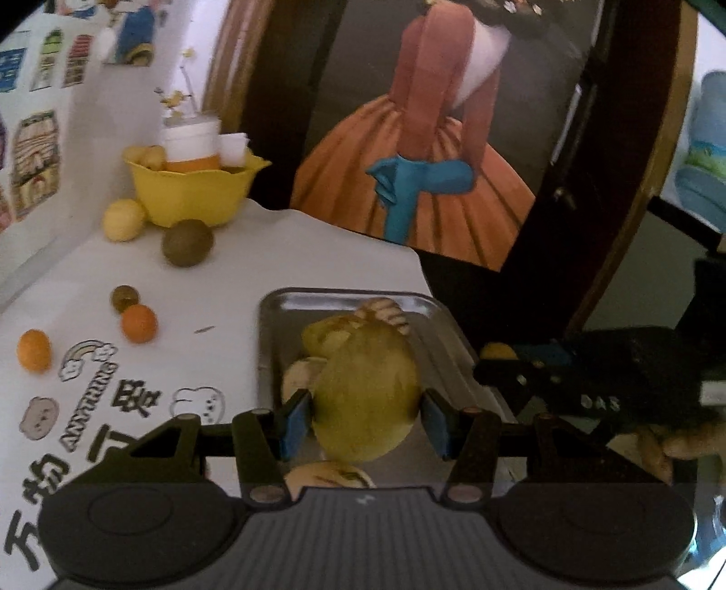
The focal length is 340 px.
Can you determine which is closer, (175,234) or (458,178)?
(175,234)

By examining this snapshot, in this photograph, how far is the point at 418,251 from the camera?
85.2cm

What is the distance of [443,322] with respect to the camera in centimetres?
36.2

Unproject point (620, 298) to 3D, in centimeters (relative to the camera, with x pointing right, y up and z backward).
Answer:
(57.4, 3.7, -60.0)

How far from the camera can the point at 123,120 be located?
315 millimetres

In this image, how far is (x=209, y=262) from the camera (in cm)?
36.8

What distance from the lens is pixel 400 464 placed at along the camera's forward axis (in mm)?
223

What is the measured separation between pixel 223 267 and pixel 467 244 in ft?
2.16

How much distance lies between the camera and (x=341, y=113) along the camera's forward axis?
2.125 ft

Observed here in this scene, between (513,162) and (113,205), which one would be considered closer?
(113,205)

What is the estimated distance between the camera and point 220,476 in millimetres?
178

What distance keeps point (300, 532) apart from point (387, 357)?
0.10m

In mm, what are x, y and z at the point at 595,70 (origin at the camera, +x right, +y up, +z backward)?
(606, 645, -549)

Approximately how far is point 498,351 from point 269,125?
70.1 cm

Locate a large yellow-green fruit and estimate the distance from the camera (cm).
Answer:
(367,400), 13.3 cm

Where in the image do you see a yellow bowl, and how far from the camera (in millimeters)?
[191,193], 354 millimeters

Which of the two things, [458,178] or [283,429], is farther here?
[458,178]

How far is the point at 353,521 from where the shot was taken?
0.171 ft

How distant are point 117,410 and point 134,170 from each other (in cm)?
31.9

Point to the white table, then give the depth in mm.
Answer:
(295,259), 432 mm
